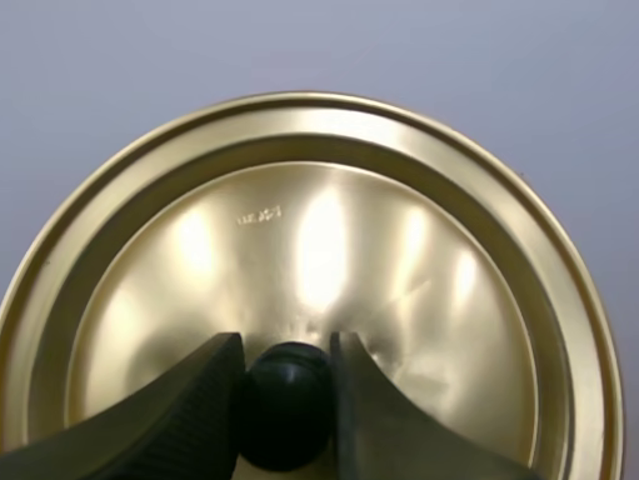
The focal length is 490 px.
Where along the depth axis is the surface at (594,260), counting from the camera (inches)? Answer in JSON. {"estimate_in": 15.5}
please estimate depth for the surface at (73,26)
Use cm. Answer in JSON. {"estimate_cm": 42.8}
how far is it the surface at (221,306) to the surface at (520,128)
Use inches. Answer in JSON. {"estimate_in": 13.7}
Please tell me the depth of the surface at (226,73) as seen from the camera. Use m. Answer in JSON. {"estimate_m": 0.430}
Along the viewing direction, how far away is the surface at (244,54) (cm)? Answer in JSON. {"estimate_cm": 42.6}
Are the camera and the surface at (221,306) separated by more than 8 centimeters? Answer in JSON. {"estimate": true}
